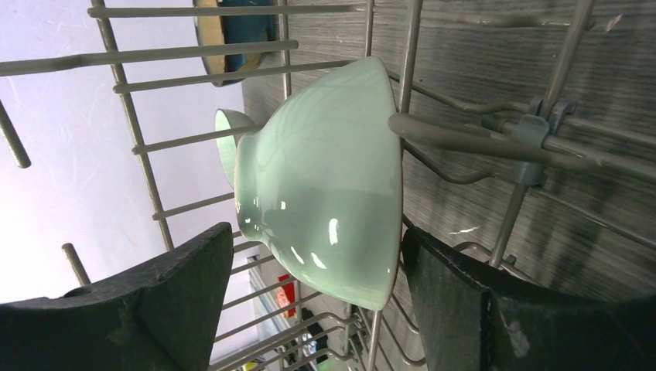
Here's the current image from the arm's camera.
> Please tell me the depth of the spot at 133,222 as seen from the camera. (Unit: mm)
610
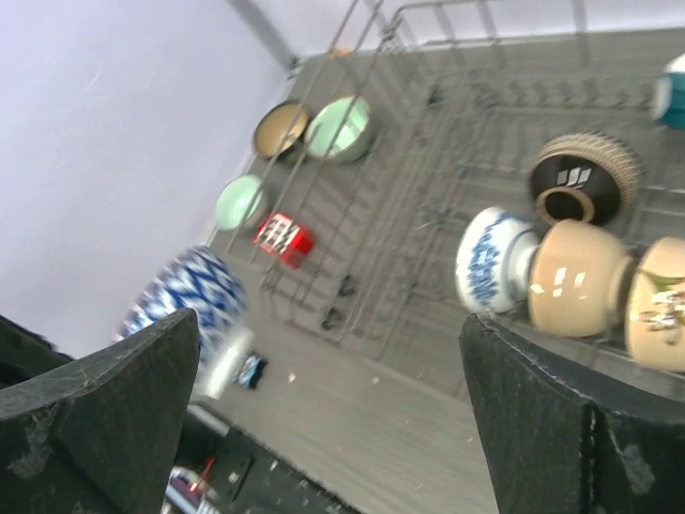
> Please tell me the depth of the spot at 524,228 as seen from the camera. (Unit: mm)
468
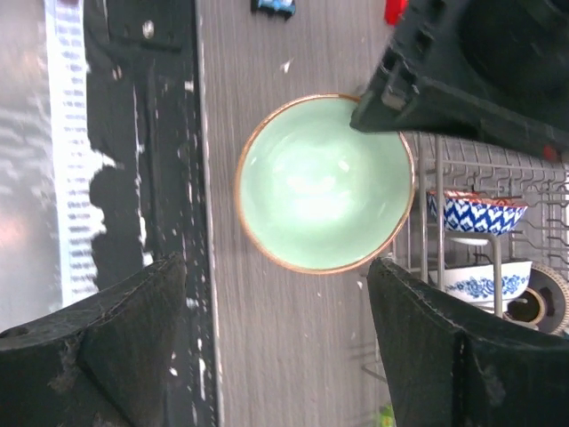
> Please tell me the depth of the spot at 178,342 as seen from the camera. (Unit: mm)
378
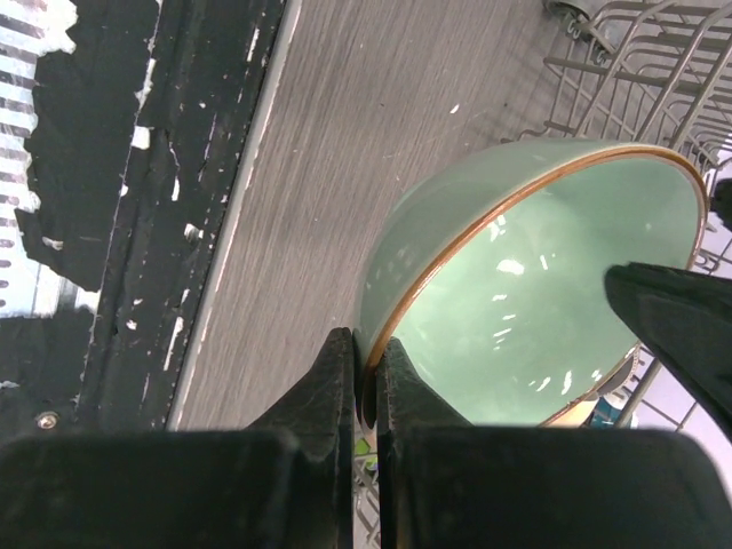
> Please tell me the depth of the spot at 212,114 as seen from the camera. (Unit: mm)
273
